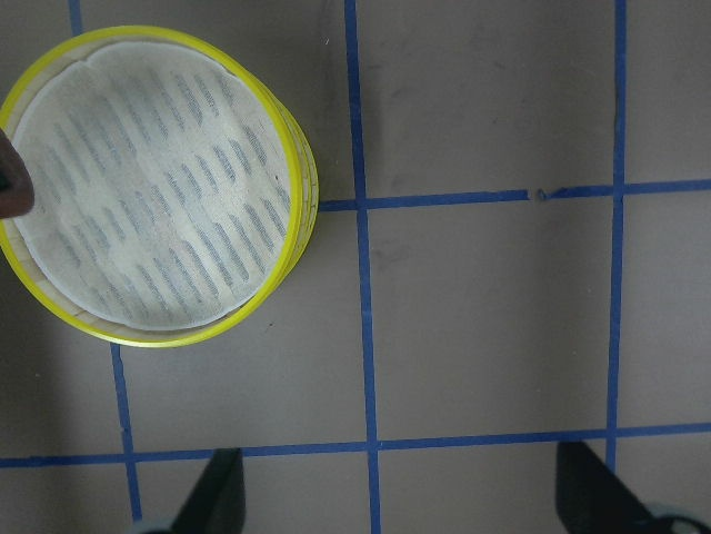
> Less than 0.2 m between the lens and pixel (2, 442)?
no
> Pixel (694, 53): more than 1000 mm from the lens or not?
no
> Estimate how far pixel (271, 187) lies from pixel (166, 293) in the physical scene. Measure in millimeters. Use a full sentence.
Pixel (271, 187) lies at a distance from pixel (166, 293) of about 118 mm.
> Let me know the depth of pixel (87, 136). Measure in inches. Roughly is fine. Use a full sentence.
In camera coordinates, pixel (87, 136) has a depth of 15 in.
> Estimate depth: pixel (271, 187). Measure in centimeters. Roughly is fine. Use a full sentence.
Pixel (271, 187) sits 39 cm from the camera.
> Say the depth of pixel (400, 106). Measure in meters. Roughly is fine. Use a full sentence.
The distance between the lens and pixel (400, 106) is 0.46 m.
